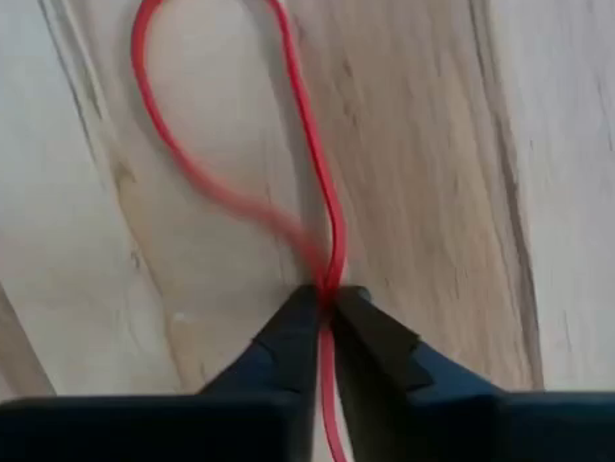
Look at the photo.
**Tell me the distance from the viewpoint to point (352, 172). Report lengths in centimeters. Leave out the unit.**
9.5

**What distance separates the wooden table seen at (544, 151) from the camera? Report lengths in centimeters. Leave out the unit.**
9.5

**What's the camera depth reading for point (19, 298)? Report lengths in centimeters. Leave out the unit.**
10.2

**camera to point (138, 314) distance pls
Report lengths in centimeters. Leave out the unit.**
10.4

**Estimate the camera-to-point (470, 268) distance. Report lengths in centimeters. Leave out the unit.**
10.3

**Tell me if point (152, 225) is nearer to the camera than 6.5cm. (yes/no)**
no

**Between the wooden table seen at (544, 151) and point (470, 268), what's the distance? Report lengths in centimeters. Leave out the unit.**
3.0

